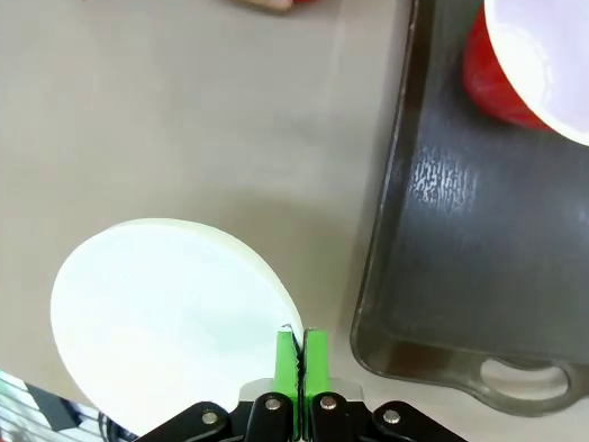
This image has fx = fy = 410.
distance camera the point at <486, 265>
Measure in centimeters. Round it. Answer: 25
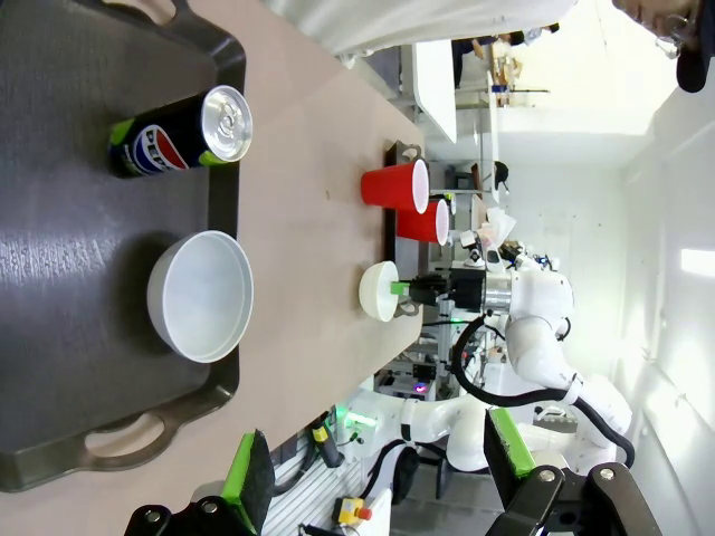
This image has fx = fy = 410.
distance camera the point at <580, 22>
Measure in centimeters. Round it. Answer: 309
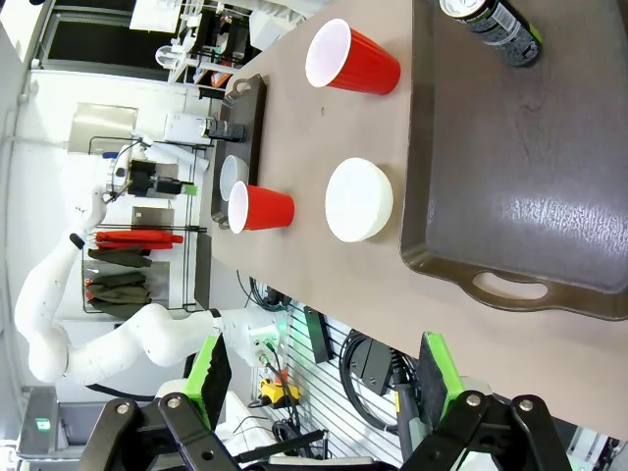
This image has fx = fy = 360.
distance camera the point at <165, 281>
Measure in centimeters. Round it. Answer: 378
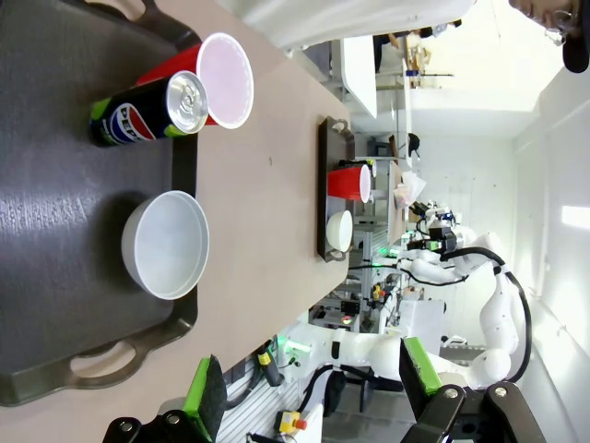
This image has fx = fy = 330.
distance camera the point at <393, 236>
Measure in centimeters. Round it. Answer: 250
